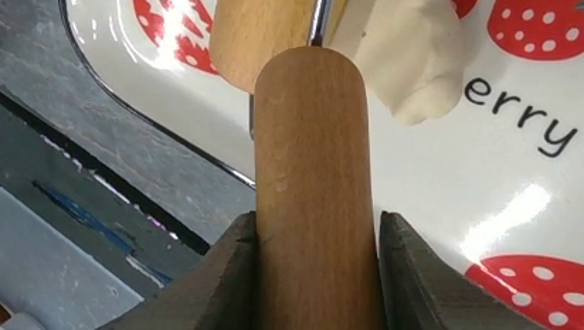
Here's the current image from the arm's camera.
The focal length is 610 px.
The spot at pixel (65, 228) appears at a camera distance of 51.1 cm.
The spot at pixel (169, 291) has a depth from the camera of 9.6 cm.
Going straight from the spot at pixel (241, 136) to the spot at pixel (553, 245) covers 15.1 cm.
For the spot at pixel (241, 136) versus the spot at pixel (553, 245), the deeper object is the spot at pixel (241, 136).
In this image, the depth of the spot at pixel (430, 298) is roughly 9.1 cm.
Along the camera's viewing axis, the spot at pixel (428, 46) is 19.2 cm out.
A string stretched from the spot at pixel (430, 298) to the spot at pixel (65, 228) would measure 46.8 cm.
